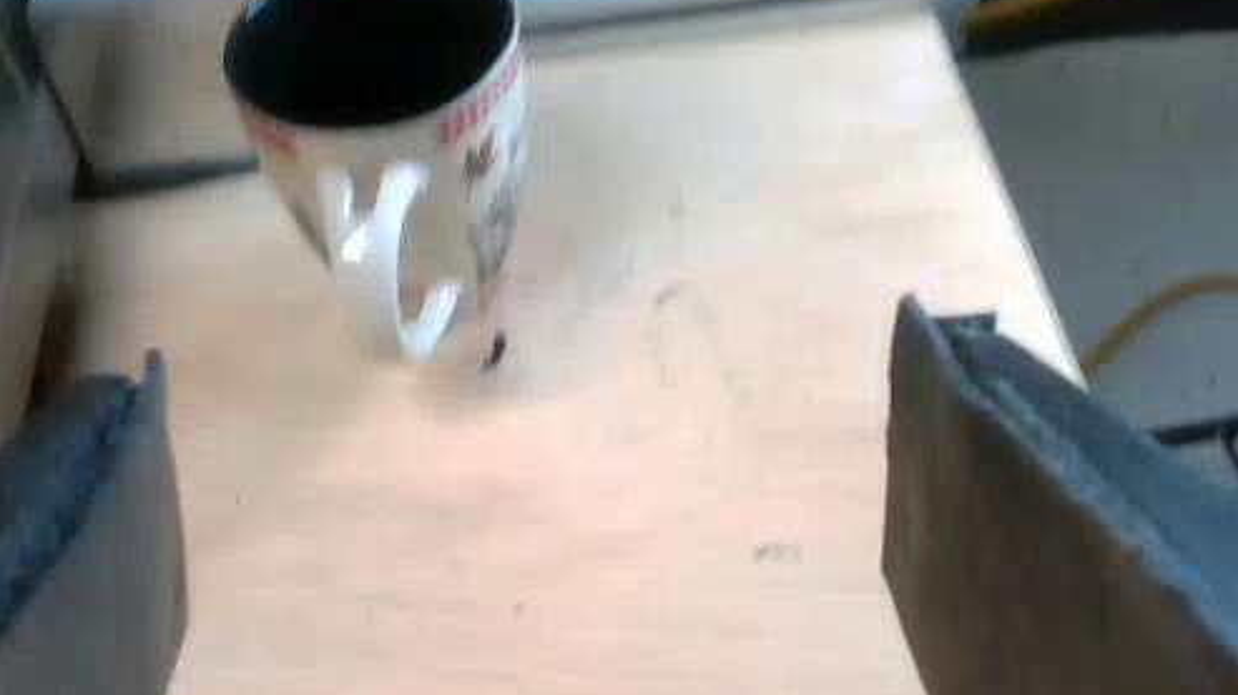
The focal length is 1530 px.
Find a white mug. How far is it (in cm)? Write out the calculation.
Pixel: (372, 66)
Endpoints: (279, 195), (523, 103)
Size in pixels = √((523 - 279)² + (195 - 103)²) = 261 px
True size ≈ 7.1 cm
Distance from the camera = focal length · true size / size in pixels = 1530 · 7.1 / 261 = 41.6 cm
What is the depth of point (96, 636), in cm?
9.3
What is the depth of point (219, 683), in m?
0.398
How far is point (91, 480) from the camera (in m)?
0.095
